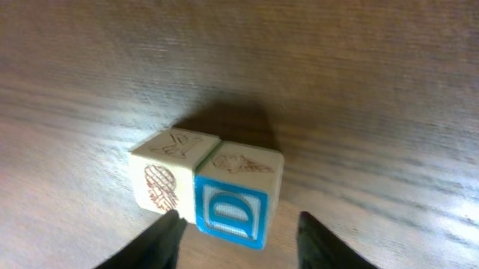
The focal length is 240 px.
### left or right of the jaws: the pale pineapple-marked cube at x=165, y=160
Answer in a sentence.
In the photo, the pale pineapple-marked cube at x=165, y=160 is found to the left of the gripper.

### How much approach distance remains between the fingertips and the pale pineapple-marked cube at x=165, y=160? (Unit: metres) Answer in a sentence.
The forward distance from the fingertips along the gripper's axis to the pale pineapple-marked cube at x=165, y=160 is 0.011 metres.

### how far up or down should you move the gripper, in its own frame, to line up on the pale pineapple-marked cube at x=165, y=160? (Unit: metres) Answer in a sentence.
The up/down offset of the pale pineapple-marked cube at x=165, y=160 from the tool axis, in the gripper frame, is 0.022 metres up.

